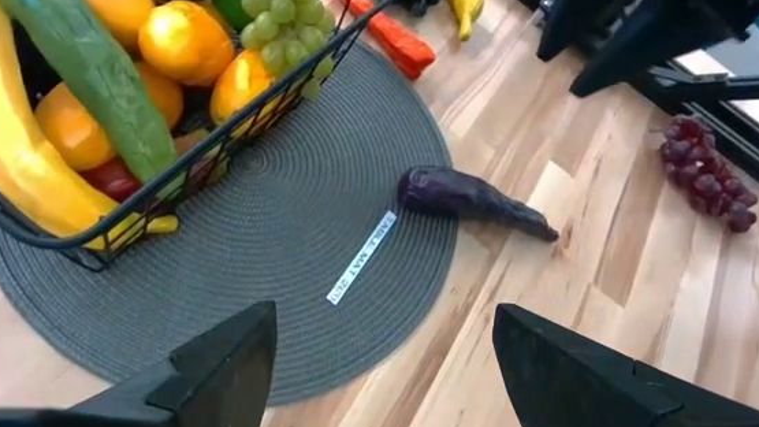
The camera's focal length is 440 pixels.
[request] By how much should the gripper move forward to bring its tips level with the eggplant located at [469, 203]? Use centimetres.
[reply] Around 26.4 centimetres.
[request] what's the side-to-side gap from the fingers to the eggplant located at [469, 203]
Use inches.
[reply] 3.4 inches right.
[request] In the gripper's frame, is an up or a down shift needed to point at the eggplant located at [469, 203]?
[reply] Down.
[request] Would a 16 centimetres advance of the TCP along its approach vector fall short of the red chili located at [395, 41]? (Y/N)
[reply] Y.
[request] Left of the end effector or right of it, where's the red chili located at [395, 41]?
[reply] Right.
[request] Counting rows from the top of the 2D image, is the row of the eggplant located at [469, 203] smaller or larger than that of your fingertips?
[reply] Smaller.
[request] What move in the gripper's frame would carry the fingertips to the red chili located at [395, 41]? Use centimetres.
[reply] 2.9 centimetres right / 9.7 centimetres up / 37.7 centimetres forward.
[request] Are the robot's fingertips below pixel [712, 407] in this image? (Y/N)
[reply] N.
